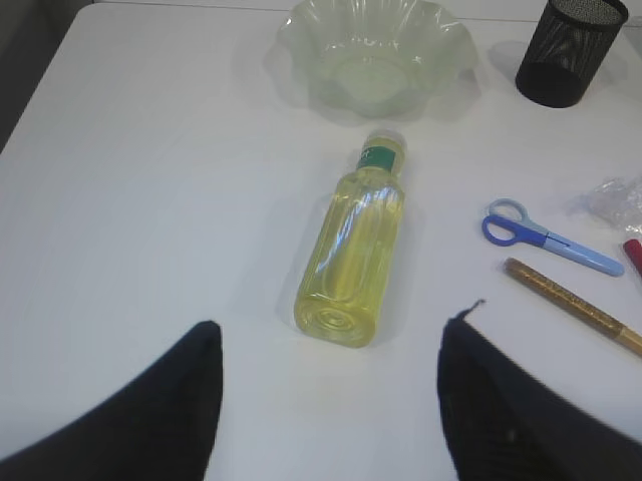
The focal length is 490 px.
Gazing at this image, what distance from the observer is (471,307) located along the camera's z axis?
1.331 feet

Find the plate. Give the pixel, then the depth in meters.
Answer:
[373,55], 0.614 meters

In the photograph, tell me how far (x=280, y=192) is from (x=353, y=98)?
138 millimetres

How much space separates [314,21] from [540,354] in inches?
17.33

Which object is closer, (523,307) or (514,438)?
(514,438)

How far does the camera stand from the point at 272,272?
41.7 cm

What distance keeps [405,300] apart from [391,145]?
0.141m

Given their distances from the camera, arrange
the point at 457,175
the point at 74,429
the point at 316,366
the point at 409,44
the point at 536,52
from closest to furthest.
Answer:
the point at 74,429, the point at 316,366, the point at 457,175, the point at 536,52, the point at 409,44

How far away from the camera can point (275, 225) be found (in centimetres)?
44.7

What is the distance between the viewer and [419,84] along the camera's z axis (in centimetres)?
57.9

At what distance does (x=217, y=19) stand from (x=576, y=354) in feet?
1.867

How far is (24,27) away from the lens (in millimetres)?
1125

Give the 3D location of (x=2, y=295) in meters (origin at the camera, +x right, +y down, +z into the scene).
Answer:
(-0.250, 0.056, 0.391)

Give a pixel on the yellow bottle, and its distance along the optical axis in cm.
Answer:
[357,247], 36.9 cm

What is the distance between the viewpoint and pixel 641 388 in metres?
0.371

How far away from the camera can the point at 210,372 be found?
0.352 ft

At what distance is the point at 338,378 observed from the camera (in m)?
0.364

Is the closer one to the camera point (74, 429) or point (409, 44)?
point (74, 429)

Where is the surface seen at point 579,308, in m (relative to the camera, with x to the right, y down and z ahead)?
(0.206, 0.067, 0.398)
